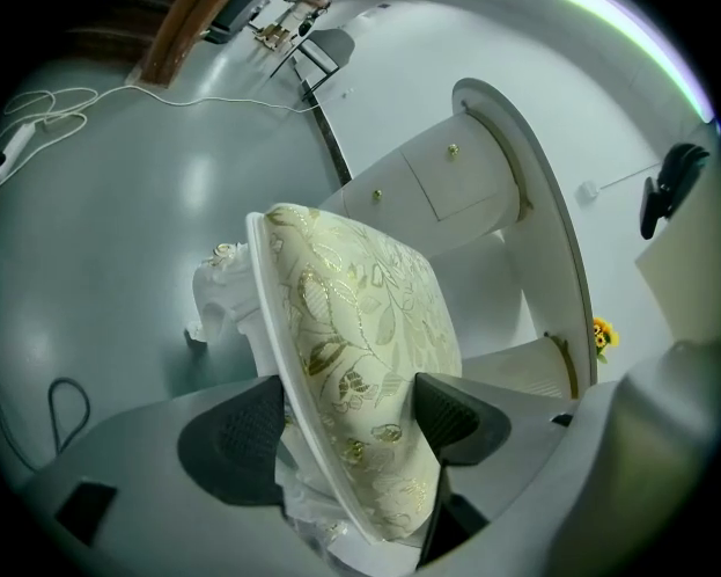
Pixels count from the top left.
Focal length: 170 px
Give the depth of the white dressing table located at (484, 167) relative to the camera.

~317 mm

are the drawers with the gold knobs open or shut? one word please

shut

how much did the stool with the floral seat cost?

i can't tell what it cost from a photo.

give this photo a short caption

gripper at a floral padded stool

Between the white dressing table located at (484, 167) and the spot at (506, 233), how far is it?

~491 mm

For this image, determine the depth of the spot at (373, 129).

~1039 mm

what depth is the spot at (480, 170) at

~324 mm

